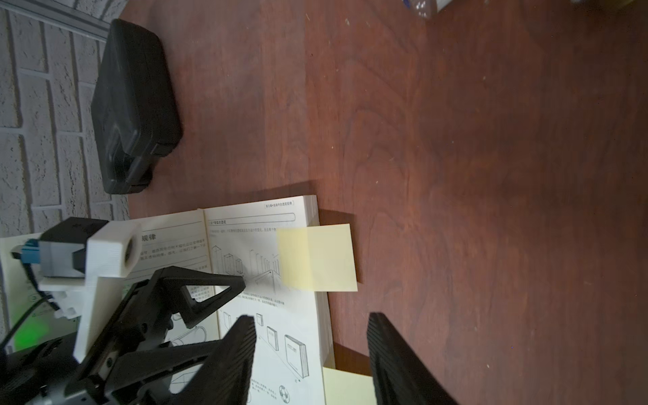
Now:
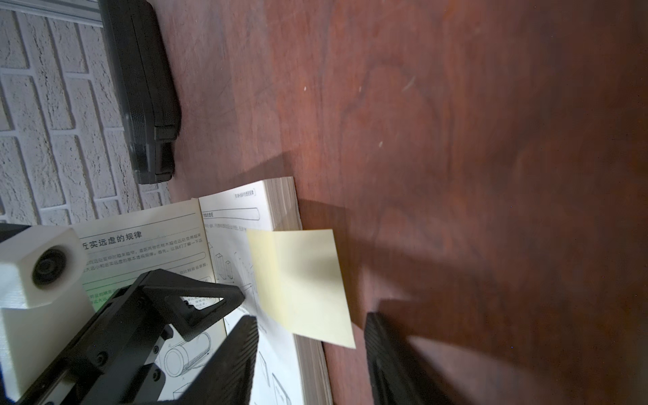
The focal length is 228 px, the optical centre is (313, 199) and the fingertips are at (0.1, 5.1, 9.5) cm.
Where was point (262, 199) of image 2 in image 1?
[300, 207]
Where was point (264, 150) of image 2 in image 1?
[291, 176]
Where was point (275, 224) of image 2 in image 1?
[308, 222]
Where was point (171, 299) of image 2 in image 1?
[184, 289]
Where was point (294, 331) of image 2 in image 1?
[316, 290]
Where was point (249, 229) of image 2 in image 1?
[281, 228]
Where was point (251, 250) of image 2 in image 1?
[279, 243]
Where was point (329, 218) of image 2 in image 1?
[342, 220]
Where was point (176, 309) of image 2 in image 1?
[186, 298]
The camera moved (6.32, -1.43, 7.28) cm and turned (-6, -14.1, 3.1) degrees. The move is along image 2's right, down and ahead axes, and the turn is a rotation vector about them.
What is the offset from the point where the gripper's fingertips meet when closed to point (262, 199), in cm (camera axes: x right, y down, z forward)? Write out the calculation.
Match in image 1: (300, 207)
Lens distortion: small
With the camera's turn undone = (300, 207) rotated by (6, 14.1, -3.1) degrees = (357, 182)
Parallax in x = 357 - 262 = 95 px
Pixels from centre = 357 - 313 = 44 px
Depth = (focal length · move right - pixels from centre · move ahead) / parallax = (228 · 6.32 - 44 · 7.28) / 95 = (1440.96 - 320.32) / 95 = 1120.64 / 95 = 11.8 cm
Right of the camera = (x - centre x) · depth / focal length = (262 - 313) · 11.8 / 228 = -2.6 cm
Down from the camera = (y - centre y) · depth / focal length = (199 - 199) · 11.8 / 228 = 0.0 cm
Offset = (right, down, depth) - fingertips = (-2.6, 0.0, 11.8) - (0.1, 5.1, 9.5) = (-2.7, -5.1, 2.3) cm
Is that point where the fingertips would close? no
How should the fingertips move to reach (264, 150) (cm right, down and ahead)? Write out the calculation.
Match in image 1: (291, 176)
Lens distortion: small
With the camera's turn undone = (291, 176) rotated by (6, 14.1, -3.1) degrees = (346, 151)
Parallax in x = 346 - 264 = 82 px
Pixels from centre = 346 - 313 = 33 px
Depth = (focal length · move right - pixels from centre · move ahead) / parallax = (228 · 6.32 - 33 · 7.28) / 82 = (1440.96 - 240.24) / 82 = 1200.72 / 82 = 14.6 cm
Right of the camera ≈ -3.2 cm
Down from the camera ≈ -2.9 cm
Offset = (right, down, depth) - fingertips = (-3.2, -2.9, 14.6) - (0.1, 5.1, 9.5) = (-3.3, -8.0, 5.1) cm
Is that point where the fingertips would close? no
